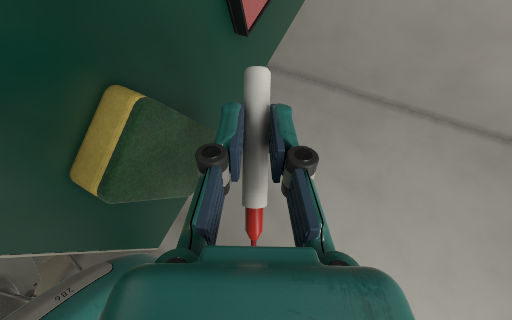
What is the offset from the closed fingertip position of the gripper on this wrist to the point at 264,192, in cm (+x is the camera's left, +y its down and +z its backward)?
(-0.5, 3.7, -1.0)

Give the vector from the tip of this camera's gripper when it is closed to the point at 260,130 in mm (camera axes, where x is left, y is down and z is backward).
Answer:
(-3, -2, -4)

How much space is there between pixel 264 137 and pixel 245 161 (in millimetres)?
19

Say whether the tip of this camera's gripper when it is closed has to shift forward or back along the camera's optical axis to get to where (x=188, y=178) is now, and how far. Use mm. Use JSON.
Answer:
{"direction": "forward", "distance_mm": 57}

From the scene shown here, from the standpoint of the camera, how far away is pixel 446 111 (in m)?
1.016

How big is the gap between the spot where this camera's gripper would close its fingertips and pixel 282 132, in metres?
0.024

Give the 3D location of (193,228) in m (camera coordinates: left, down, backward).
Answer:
(0.022, 0.024, -0.078)

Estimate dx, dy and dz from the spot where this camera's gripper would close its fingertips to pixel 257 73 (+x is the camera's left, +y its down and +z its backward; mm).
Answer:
(-1, -36, 1)

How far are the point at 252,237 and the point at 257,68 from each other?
0.354 feet

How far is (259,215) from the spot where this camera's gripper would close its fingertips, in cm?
5.4

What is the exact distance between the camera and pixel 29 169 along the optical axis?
0.114m

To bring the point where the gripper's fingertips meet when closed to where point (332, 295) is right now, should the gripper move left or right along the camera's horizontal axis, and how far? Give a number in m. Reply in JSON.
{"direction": "right", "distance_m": 0.017}

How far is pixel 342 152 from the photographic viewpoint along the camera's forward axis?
3.557ft

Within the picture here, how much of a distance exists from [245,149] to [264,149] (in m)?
0.012

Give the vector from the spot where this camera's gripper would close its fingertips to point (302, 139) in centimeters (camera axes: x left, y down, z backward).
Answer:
(-23.4, -8.7, -100.2)

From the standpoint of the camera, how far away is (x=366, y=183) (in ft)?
3.345

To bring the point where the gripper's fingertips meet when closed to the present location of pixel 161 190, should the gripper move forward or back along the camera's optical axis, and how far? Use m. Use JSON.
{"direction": "forward", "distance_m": 0.030}

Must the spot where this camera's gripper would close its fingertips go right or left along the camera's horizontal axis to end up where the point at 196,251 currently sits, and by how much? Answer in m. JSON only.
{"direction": "left", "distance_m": 0.021}

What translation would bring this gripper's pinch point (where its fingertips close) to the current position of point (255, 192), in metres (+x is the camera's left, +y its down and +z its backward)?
(0.001, 0.037, -0.008)

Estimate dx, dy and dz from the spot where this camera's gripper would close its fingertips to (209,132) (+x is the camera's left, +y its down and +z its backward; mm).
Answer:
(40, -8, -58)
